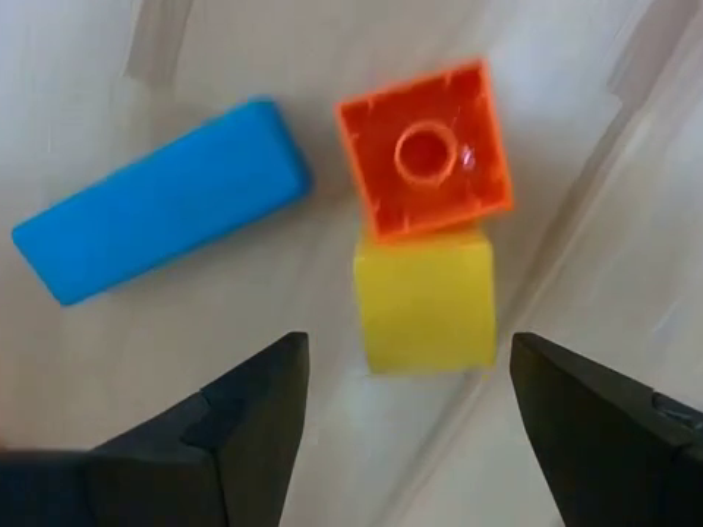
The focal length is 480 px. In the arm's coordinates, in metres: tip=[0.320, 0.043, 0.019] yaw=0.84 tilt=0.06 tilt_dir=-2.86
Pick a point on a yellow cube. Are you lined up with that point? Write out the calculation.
Yellow cube: pixel (426, 306)
Spot straight below the gripper: (412, 350)
Gap right in the picture ~ 0.003 m
Gap up in the picture ~ 0.012 m
Picture right, in the arm's axes = (cos(yaw), sin(yaw)) = (cos(0.84), sin(0.84)) = (0.667, 0.745)
Picture up, in the arm's axes = (-sin(yaw), cos(yaw)) = (-0.745, 0.667)
Move = gap right * picture right + gap up * picture up = 0.003 * (0.667, 0.745) + 0.012 * (-0.745, 0.667) = (-0.007, 0.010) m
Goal = tip + move = (0.320, 0.043) + (-0.007, 0.010) = (0.313, 0.053) m
Length of the move = sqrt((-0.007)**2 + 0.010**2) = 0.012 m
Lined up (within 0.02 m)? 0.012 < 0.02, so yes
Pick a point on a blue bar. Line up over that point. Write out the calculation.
Blue bar: pixel (160, 199)
Spot straight below the gripper: (412, 350)
Gap right in the picture ~ -0.061 m
Gap up in the picture ~ 0.032 m
Picture right, in the arm's axes = (cos(yaw), sin(yaw)) = (cos(0.84), sin(0.84)) = (0.667, 0.745)
Picture up, in the arm's axes = (-sin(yaw), cos(yaw)) = (-0.745, 0.667)
Move = gap right * picture right + gap up * picture up = -0.061 * (0.667, 0.745) + 0.032 * (-0.745, 0.667) = (-0.065, -0.024) m
Goal = tip + move = (0.320, 0.043) + (-0.065, -0.024) = (0.255, 0.019) m
Length of the move = sqrt((-0.065)**2 + (-0.024)**2) = 0.069 m
Lined up to begin with (within 0.02 m)? 0.069 >= 0.02, so no
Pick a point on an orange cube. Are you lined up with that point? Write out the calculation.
Orange cube: pixel (423, 148)
Spot straight below the gripper: (412, 350)
Gap right in the picture ~ 0.002 m
Gap up in the picture ~ 0.045 m
Picture right, in the arm's axes = (cos(yaw), sin(yaw)) = (cos(0.84), sin(0.84)) = (0.667, 0.745)
Picture up, in the arm's axes = (-sin(yaw), cos(yaw)) = (-0.745, 0.667)
Move = gap right * picture right + gap up * picture up = 0.002 * (0.667, 0.745) + 0.045 * (-0.745, 0.667) = (-0.032, 0.032) m
Goal = tip + move = (0.320, 0.043) + (-0.032, 0.032) = (0.288, 0.075) m
Length of the move = sqrt((-0.032)**2 + 0.032**2) = 0.045 m
Lined up (within 0.02 m)? 0.045 >= 0.02, so no
